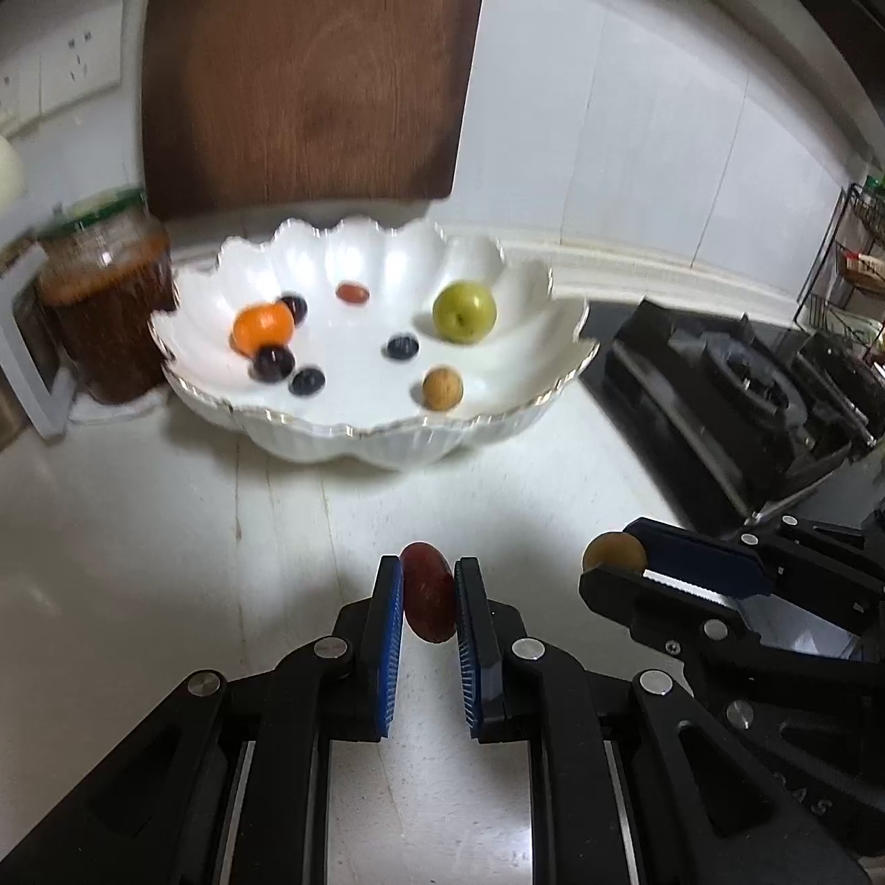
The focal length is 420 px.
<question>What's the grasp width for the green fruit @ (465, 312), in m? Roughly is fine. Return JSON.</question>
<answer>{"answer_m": 0.05}</answer>
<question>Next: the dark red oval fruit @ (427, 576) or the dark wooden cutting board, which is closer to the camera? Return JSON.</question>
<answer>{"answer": "dark red oval fruit"}</answer>
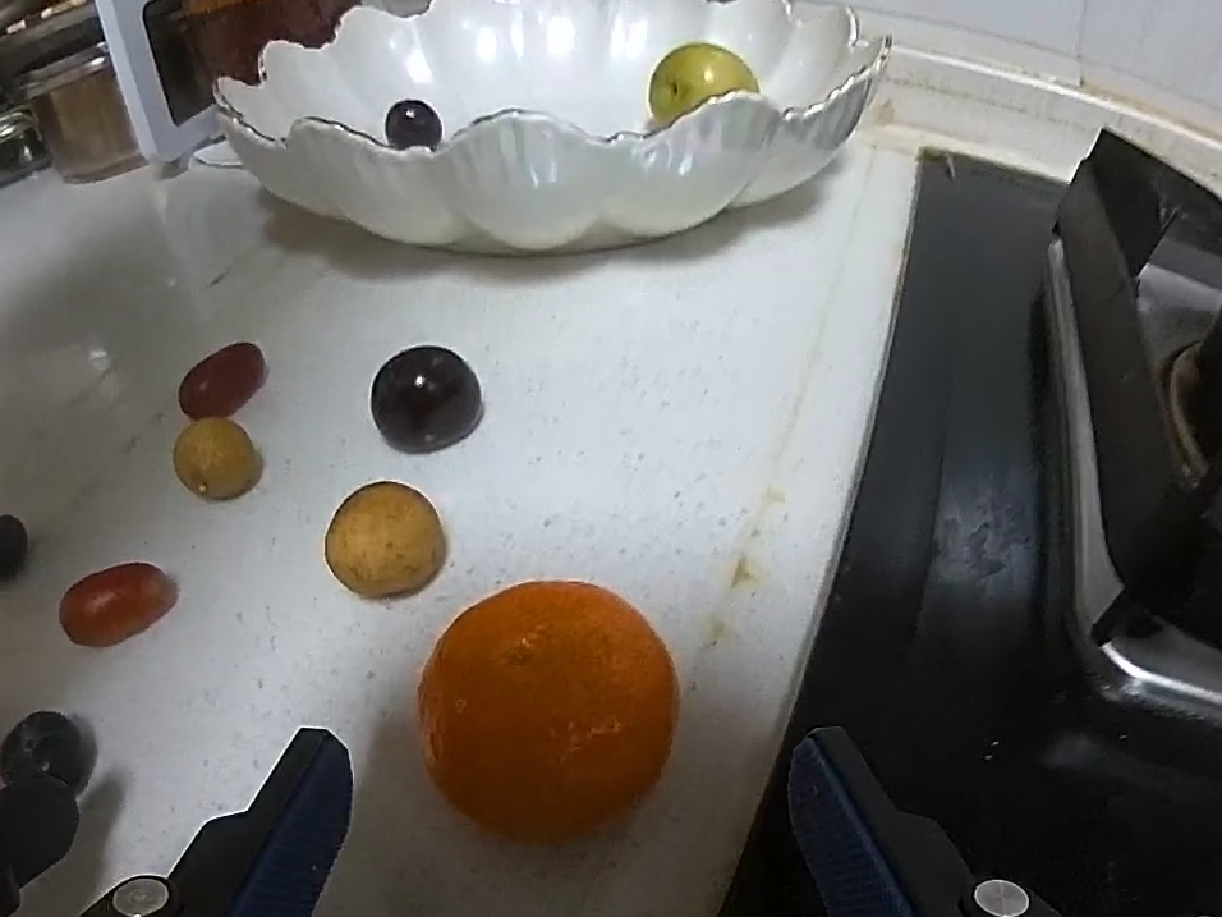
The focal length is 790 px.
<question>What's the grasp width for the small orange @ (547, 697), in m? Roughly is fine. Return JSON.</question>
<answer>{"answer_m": 0.04}</answer>
